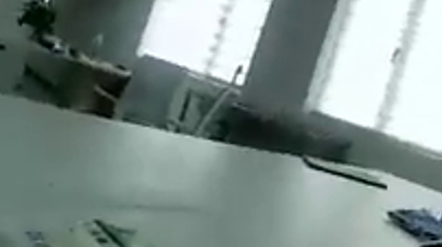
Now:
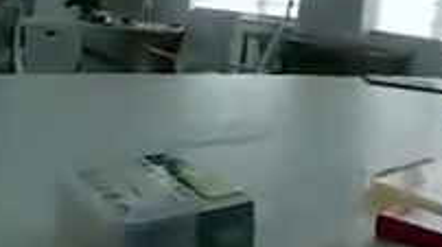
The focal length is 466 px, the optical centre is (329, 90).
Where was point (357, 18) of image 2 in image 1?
[303, 96]
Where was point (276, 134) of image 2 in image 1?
[221, 210]
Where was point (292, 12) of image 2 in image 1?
[238, 78]
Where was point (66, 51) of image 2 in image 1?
[10, 68]
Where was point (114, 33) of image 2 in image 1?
[60, 62]
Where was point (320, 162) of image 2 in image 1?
out of view
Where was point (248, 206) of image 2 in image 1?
out of view
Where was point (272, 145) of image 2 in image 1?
[217, 222]
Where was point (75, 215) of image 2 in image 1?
out of view
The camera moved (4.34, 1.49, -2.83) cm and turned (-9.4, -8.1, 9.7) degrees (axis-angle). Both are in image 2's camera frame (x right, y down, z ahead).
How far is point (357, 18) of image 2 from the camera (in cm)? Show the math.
In image 1: (303, 96)
Lens distortion: small
Corrected for the turn = (303, 96) rotated by (9.4, 8.1, -9.7) degrees = (364, 18)
Shift in x = 364 - 357 = 7 px, too small to triangulate
Estimated depth ≈ 340.0 cm
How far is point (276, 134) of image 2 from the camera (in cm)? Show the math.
In image 1: (221, 210)
Lens distortion: too large to triangulate
Estimated depth ≈ 75.5 cm
